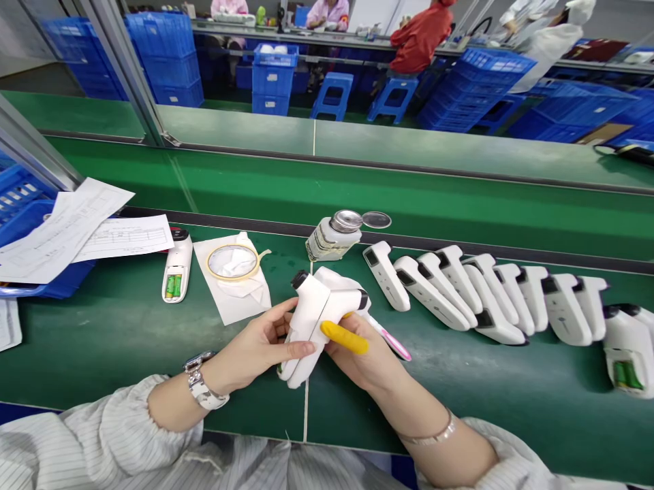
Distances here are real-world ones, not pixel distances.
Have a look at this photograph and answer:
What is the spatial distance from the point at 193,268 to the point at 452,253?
0.441 metres

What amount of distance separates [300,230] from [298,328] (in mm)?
228

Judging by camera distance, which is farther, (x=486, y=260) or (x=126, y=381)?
(x=486, y=260)

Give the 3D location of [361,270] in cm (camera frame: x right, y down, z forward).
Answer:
(5.3, 6.0, 39.9)

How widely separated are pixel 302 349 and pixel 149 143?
73.3 cm

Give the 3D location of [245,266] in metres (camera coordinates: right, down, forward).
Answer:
(-0.133, 0.047, 0.331)

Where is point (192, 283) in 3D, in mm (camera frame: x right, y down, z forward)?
(-211, 83, 295)

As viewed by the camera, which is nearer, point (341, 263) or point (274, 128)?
point (341, 263)

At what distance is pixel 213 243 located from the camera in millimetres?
338

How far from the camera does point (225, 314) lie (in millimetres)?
279

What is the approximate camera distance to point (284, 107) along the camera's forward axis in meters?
2.280

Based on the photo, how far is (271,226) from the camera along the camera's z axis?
387 millimetres

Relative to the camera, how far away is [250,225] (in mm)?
377

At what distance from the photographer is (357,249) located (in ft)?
1.390

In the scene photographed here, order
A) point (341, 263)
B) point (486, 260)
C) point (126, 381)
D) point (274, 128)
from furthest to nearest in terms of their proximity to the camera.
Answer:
point (274, 128)
point (486, 260)
point (341, 263)
point (126, 381)

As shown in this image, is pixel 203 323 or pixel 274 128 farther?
pixel 274 128

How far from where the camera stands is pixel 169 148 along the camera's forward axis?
514mm

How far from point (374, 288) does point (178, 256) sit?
12.77 inches

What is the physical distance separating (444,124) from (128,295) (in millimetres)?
3376

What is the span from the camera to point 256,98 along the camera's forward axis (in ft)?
6.960

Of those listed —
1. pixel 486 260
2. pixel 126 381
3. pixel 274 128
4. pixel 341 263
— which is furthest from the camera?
pixel 274 128

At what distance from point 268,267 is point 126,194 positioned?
0.286m

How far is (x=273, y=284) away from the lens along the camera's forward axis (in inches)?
13.12
